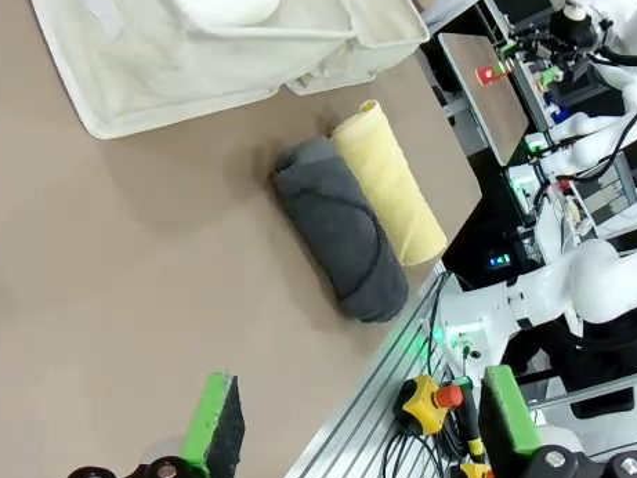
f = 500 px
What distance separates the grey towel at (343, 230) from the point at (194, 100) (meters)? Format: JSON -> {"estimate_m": 0.195}
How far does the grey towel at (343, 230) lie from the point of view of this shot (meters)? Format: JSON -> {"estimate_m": 0.505}
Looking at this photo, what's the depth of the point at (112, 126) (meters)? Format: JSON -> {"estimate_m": 0.382}
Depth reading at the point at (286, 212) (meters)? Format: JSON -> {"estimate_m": 0.528}
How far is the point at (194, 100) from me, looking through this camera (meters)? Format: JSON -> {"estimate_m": 0.425}
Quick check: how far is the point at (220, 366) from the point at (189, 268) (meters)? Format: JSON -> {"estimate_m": 0.085}
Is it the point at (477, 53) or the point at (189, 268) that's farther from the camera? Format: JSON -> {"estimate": "point at (477, 53)"}
